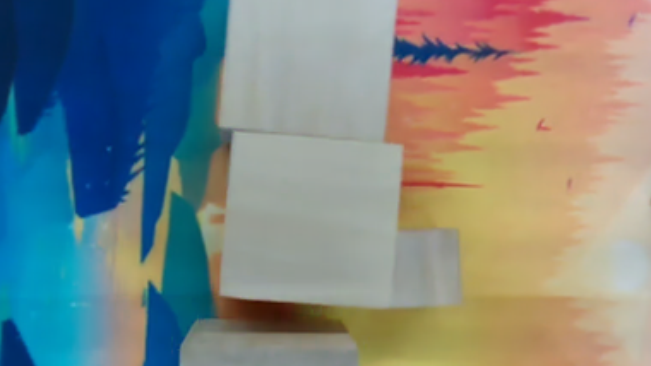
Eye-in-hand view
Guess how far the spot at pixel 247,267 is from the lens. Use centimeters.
26.8 cm
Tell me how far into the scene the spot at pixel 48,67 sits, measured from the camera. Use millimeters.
318 mm
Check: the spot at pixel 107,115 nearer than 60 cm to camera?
yes
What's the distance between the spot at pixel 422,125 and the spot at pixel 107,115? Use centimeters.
13.5 cm
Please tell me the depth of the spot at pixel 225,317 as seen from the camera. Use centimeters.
32.4 cm
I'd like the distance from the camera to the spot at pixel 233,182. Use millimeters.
268 mm
